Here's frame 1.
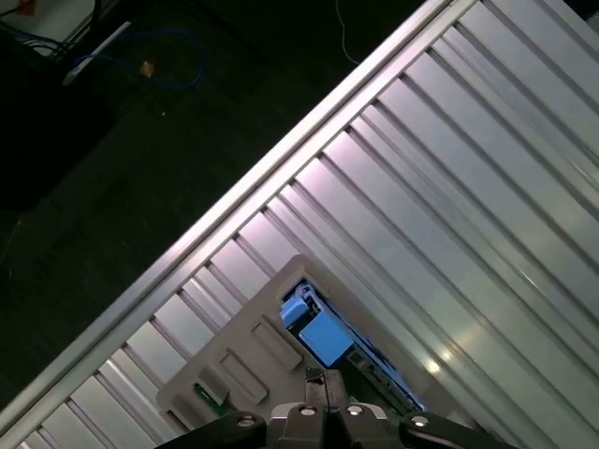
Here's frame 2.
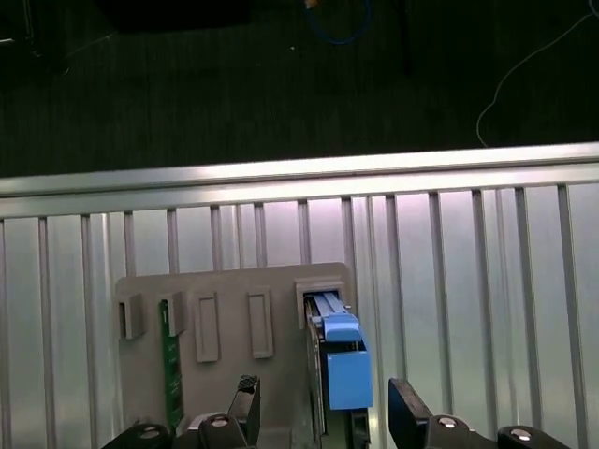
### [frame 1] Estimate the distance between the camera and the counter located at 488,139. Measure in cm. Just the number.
37.6

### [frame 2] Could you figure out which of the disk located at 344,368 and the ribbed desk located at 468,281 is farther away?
ribbed desk

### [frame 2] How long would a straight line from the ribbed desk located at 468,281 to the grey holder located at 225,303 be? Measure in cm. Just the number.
21.7

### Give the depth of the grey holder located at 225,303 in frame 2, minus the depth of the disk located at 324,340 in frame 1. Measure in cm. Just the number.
10.5

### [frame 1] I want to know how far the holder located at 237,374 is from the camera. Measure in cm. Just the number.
35.3

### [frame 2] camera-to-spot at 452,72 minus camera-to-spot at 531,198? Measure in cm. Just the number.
84.5

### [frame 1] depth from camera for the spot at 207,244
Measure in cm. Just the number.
37.6

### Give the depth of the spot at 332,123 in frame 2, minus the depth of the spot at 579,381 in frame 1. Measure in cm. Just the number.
81.3

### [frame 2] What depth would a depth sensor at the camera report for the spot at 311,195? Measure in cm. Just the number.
33.2

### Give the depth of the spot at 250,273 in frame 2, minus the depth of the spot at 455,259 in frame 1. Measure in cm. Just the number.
-5.1

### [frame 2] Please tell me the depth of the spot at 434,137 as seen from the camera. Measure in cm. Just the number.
117.6

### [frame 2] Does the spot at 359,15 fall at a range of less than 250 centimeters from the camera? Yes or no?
Yes.

